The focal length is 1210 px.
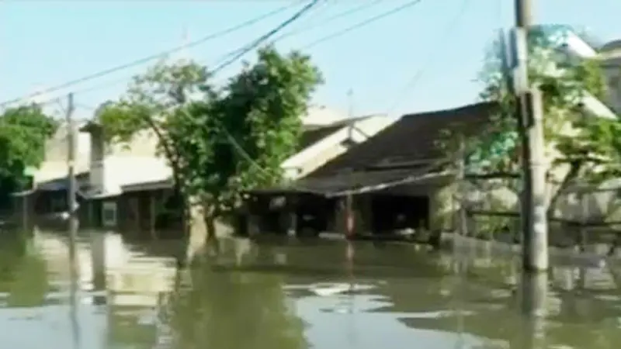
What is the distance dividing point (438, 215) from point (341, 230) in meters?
5.92

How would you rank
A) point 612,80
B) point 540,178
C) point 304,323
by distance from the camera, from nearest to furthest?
1. point 304,323
2. point 540,178
3. point 612,80

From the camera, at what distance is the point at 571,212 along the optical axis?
3180cm

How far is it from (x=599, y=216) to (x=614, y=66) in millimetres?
14754

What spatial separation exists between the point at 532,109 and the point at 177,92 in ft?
100

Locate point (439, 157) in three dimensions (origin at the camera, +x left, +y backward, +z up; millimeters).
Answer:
(-3850, -36094, 497)

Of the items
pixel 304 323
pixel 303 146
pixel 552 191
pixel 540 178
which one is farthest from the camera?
pixel 303 146

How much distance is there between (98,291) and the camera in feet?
65.8

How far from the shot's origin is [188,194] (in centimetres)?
4719

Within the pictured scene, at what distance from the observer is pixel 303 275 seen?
22.8 meters

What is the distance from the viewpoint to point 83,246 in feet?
124

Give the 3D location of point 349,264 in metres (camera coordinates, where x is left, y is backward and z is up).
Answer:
(-0.83, -25.73, -1.92)

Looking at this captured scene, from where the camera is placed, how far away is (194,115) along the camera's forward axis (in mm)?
46969

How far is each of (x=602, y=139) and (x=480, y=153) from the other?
20.1ft

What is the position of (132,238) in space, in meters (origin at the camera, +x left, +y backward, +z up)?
(6.44, -43.81, -2.32)

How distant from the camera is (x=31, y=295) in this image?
19547mm

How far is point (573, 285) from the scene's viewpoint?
19.5 m

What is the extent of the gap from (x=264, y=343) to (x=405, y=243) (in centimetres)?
2152

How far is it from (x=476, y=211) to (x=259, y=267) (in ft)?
23.9

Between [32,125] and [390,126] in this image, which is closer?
[390,126]

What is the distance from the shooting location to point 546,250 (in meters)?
21.7

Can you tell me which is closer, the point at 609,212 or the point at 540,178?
the point at 540,178

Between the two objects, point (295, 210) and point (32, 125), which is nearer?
point (295, 210)
